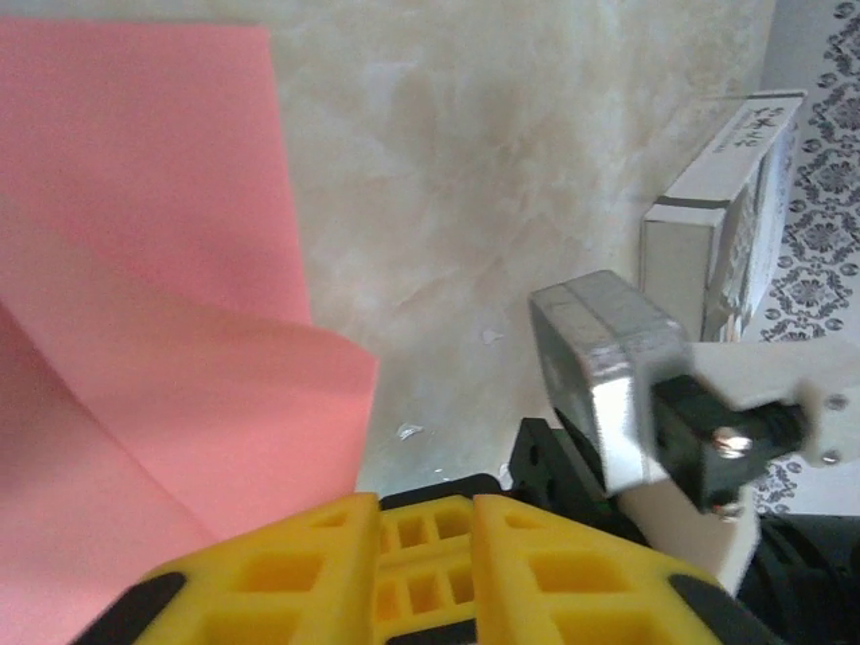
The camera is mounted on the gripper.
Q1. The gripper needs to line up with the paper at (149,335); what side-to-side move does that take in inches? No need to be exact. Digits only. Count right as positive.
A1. -2

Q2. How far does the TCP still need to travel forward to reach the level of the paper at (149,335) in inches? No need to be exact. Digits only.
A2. 1

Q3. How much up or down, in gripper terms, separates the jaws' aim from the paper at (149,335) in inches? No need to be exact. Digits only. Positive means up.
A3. +1

